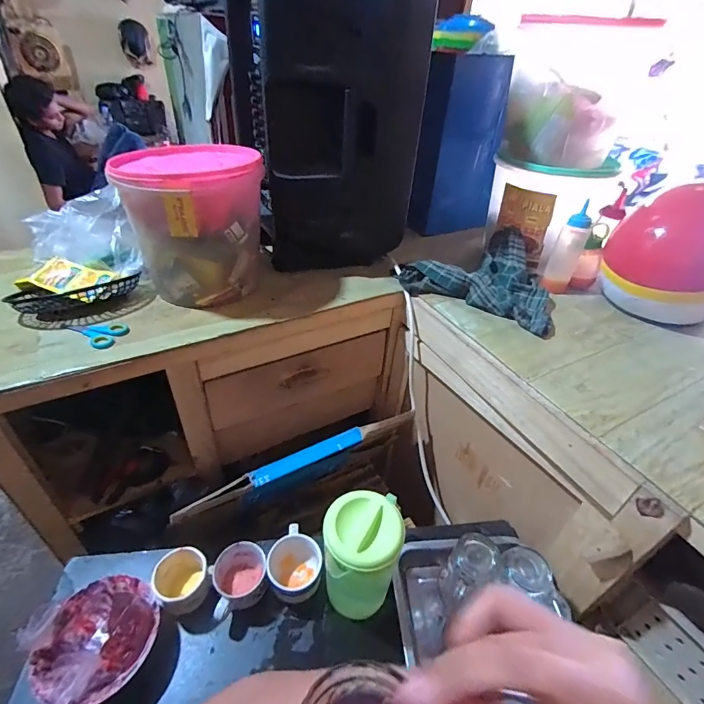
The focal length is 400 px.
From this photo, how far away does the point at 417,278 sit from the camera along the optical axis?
2.844 feet

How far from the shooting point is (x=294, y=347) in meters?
0.800

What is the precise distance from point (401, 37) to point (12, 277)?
0.923 meters

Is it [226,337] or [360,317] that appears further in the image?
[360,317]

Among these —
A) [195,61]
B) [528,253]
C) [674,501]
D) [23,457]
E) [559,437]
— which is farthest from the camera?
[195,61]

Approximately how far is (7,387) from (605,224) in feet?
3.791

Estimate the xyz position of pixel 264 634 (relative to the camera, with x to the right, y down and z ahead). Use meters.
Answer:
(-0.137, 0.443, 0.628)

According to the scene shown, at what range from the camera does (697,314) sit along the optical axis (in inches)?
30.10

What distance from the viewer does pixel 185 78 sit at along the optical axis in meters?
1.306

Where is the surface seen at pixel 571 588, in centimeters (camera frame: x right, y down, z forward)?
(36.3, 39.2, 66.9)

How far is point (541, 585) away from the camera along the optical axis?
23.82 inches

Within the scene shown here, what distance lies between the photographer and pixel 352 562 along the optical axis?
518 millimetres

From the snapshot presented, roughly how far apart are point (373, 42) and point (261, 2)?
182mm

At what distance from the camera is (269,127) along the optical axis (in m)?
0.709

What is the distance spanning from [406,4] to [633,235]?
0.586 m

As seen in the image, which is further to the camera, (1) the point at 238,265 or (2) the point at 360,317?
(2) the point at 360,317

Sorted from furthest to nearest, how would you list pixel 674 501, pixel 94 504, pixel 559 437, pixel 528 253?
pixel 528 253
pixel 94 504
pixel 559 437
pixel 674 501

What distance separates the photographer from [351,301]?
809 millimetres

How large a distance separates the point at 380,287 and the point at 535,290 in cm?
32.4

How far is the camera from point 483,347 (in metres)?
0.707

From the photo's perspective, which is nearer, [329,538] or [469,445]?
[329,538]

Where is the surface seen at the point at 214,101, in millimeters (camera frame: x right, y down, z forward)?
(-400, -728, 1151)

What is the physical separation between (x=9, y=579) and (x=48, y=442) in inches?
39.18
